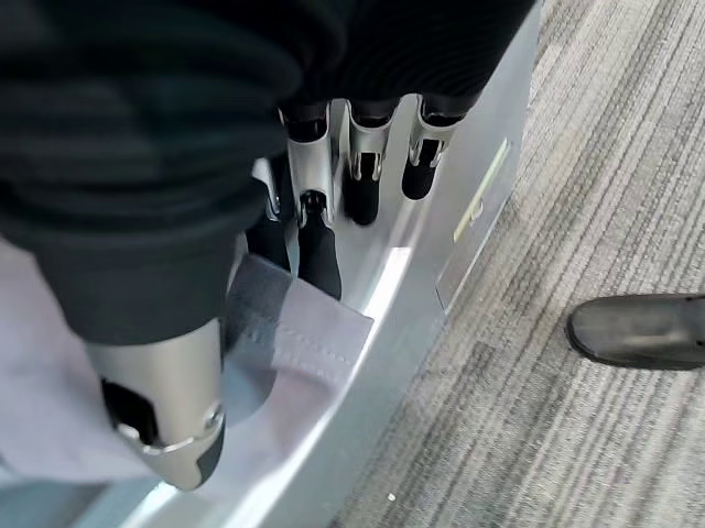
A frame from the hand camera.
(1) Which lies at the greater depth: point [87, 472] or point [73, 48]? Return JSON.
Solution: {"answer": "point [87, 472]"}
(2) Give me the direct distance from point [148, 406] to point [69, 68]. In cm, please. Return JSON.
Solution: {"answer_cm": 5.6}
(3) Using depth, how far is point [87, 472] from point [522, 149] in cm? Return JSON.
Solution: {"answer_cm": 49.9}
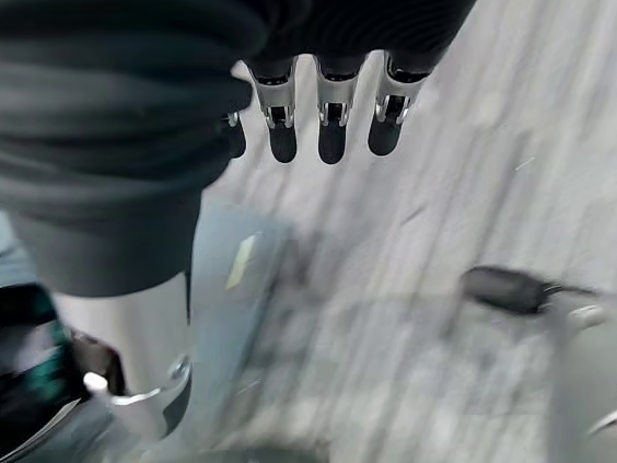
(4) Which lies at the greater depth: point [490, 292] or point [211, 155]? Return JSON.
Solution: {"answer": "point [490, 292]"}
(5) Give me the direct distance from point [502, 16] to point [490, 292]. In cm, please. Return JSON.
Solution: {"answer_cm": 47.6}
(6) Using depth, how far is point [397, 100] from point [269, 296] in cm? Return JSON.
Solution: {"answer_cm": 57.9}
